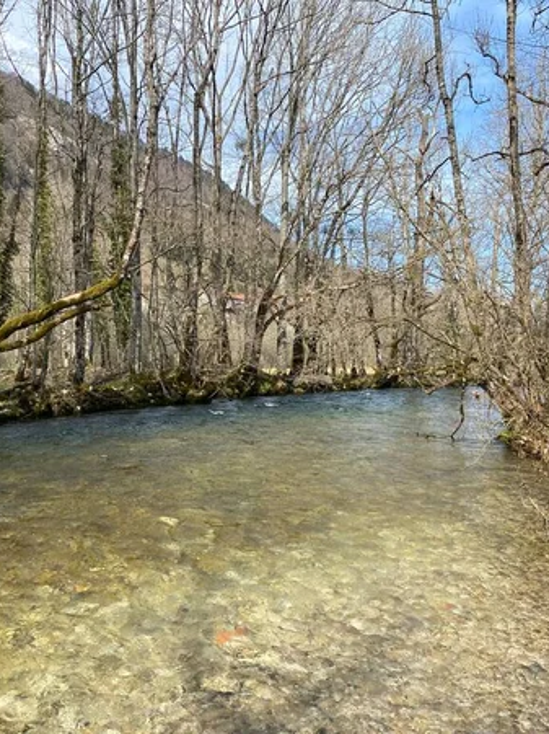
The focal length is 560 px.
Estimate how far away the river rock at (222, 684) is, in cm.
278.7
